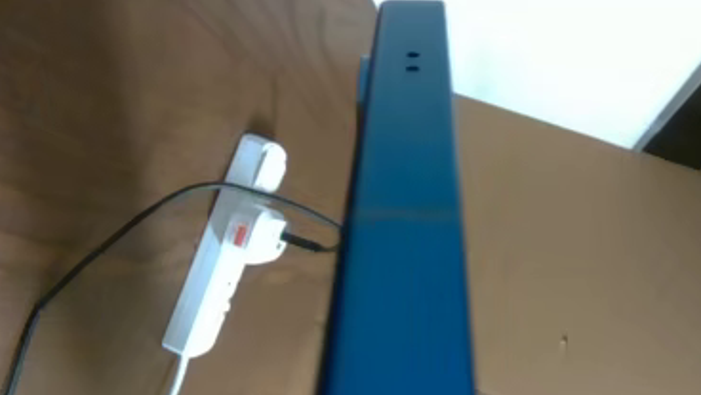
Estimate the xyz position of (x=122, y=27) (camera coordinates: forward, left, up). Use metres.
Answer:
(0.387, 0.134, 0.100)

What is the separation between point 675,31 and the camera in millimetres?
539

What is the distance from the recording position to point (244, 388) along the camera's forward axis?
78.7cm

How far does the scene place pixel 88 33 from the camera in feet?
1.194

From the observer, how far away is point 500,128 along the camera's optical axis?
0.912 metres

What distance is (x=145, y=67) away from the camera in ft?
1.372

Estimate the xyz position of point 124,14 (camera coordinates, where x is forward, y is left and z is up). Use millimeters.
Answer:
(385, 132, 107)

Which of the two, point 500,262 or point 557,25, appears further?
point 500,262

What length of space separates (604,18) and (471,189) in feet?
1.230

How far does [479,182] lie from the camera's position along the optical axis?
2.966 feet

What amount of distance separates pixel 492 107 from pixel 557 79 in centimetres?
18.8

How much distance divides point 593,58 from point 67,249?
1.761 feet

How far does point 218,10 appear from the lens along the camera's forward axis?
1.535ft

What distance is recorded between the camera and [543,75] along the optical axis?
2.456 feet

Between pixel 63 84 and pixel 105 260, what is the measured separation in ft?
0.452

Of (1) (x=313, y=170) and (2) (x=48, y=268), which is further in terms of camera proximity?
(1) (x=313, y=170)

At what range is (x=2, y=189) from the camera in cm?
34.7

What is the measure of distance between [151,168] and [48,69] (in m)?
0.124

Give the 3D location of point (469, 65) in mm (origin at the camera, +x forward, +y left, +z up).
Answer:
(817, -159, 173)

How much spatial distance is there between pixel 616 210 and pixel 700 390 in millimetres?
262

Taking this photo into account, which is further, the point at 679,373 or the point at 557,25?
the point at 679,373

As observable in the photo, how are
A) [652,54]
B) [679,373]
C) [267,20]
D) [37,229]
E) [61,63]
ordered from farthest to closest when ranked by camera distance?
[679,373] > [652,54] > [267,20] > [37,229] > [61,63]

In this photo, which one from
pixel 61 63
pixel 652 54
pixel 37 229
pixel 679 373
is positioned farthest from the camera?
pixel 679 373
